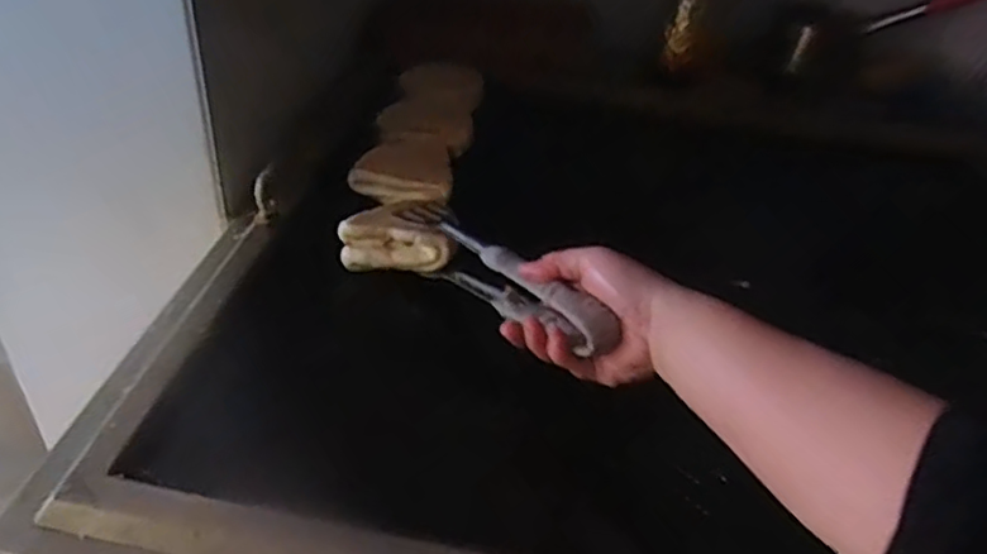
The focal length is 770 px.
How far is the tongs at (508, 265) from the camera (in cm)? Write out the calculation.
Opposite edges: (432, 203), (615, 349)
True span: about 17.6 cm
Span in pixels = sqrt((615 - 432)^2 + (349 - 203)^2) = 234 px
Depth = focal length * true span / span in pixels = 770 * 17.6 / 234 = 57.9 cm
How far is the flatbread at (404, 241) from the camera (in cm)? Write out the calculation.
Opposite edges: (340, 240), (452, 241)
True span: about 9.5 cm
Span in pixels = sqrt((452 - 340)^2 + (241 - 240)^2) = 112 px
Depth = focal length * true span / span in pixels = 770 * 9.5 / 112 = 65.3 cm
